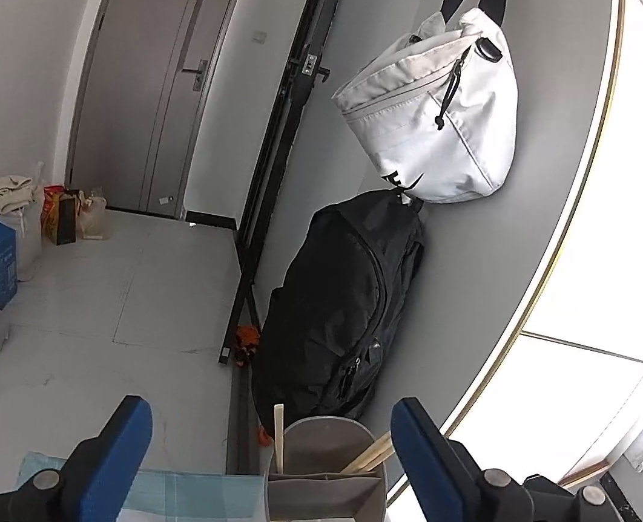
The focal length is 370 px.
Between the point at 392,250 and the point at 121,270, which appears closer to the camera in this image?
the point at 392,250

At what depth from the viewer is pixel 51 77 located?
4.873ft

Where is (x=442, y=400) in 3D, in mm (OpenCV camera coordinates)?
(171, 185, 470)

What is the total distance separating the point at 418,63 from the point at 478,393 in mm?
402

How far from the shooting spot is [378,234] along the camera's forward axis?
0.541 metres

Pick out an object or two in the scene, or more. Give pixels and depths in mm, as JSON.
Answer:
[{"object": "tall grey divided holder", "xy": [325, 492], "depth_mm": 276}]

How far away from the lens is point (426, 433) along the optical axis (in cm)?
9.0

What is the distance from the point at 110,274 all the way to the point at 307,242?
1.226 m

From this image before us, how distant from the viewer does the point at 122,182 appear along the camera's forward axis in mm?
2203

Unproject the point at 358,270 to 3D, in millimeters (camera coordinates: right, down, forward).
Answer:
(51, 12, 513)

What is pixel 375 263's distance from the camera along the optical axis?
51.2 centimetres

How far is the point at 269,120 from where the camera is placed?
82.48 inches

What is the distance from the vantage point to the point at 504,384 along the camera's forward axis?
0.456m

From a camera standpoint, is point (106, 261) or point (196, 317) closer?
point (196, 317)

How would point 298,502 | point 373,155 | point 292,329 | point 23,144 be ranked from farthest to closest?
1. point 23,144
2. point 292,329
3. point 373,155
4. point 298,502

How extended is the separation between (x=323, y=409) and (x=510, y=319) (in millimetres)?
329

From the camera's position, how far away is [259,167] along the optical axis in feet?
7.023

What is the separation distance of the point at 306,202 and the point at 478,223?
2.510 ft
